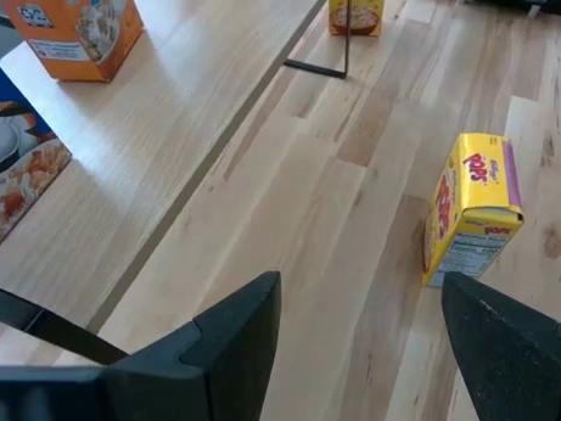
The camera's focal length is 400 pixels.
Q1. What would it take, sideways and vertically, for the arm to point at the orange cereal box near (80, 32)? Reply in plain English.
A1. Shift it 170 millimetres left and 84 millimetres up.

Q2. Report the distance the orange cereal box near (80, 32) lies ahead of the fingertips along the gripper's heading. Reply in plain English.
A2. Roughly 177 millimetres ahead of the tips.

